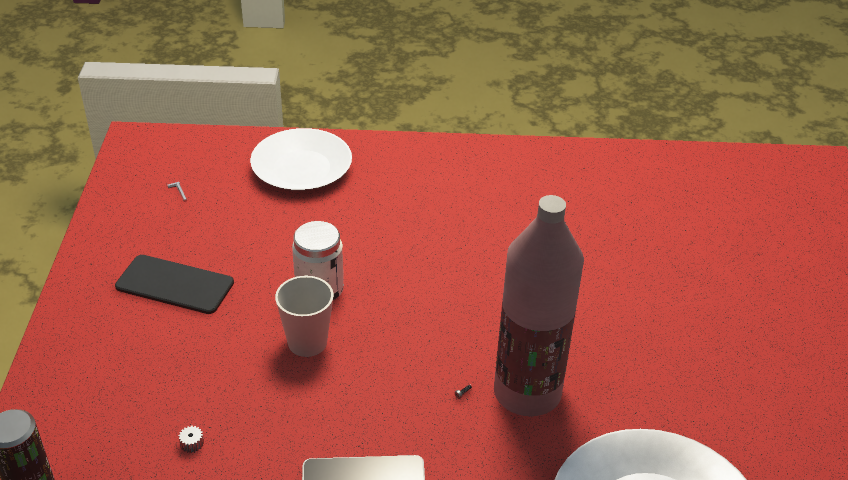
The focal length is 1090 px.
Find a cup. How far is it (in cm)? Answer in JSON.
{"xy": [305, 300], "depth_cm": 144.3}
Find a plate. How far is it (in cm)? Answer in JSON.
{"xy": [301, 158], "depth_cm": 174.9}
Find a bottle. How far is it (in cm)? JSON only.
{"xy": [538, 312], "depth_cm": 124.7}
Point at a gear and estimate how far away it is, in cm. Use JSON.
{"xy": [191, 439], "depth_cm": 130.9}
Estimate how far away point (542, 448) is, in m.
1.332
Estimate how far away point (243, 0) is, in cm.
365.1
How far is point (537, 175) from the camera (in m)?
1.738
